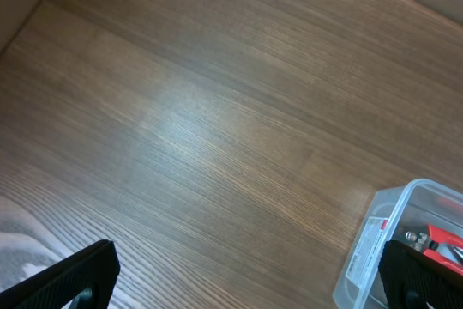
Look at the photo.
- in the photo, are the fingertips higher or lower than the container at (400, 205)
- Lower.
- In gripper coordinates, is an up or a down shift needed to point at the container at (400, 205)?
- Down.
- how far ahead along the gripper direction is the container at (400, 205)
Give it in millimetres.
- 160 mm.
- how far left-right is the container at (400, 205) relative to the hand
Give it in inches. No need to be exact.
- Right: 6 in.
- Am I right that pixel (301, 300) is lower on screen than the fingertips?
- Yes.
